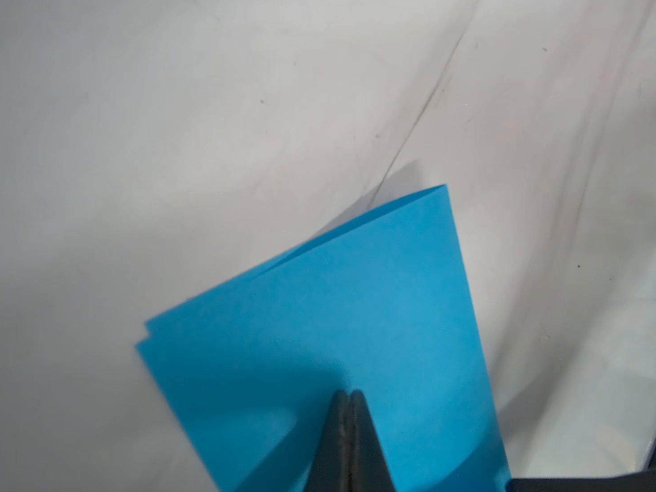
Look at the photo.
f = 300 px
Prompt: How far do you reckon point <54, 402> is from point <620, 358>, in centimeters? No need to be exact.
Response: around 31 centimeters

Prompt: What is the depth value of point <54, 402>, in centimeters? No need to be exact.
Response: around 7 centimeters

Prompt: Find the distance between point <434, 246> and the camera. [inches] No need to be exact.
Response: around 4 inches

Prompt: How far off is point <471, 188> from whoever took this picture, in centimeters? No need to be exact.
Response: around 12 centimeters

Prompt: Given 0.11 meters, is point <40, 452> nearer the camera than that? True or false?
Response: true

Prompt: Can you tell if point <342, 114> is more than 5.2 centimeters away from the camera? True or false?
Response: true

